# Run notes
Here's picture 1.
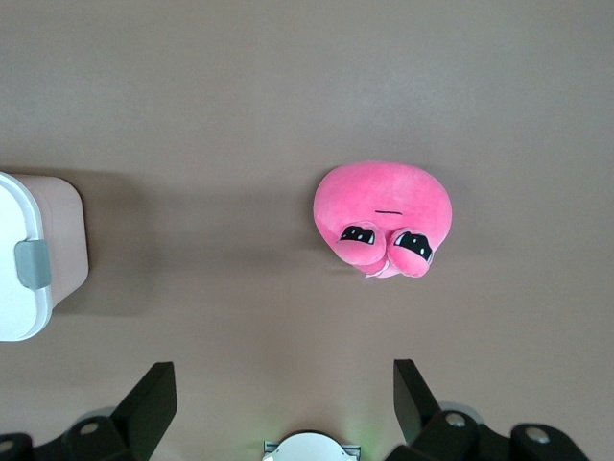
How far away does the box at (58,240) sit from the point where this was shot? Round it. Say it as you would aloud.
Fifty-three centimetres
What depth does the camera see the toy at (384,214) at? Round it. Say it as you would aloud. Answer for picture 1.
Forty-six centimetres
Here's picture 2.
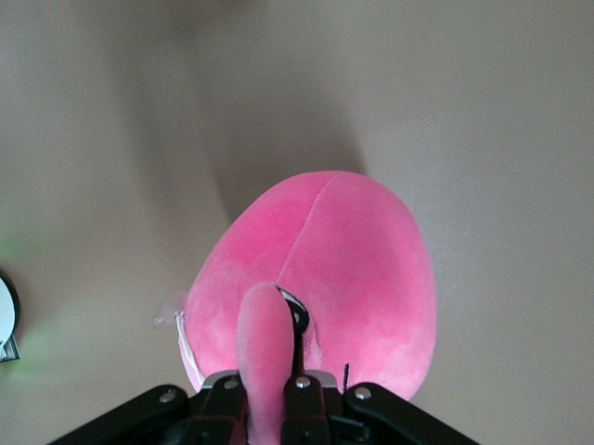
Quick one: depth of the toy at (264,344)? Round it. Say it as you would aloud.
Thirteen centimetres
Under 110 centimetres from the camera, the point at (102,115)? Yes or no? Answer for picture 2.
Yes
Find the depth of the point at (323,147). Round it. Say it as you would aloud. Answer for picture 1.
Fifty-eight centimetres
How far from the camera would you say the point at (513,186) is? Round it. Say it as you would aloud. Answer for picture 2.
Forty centimetres
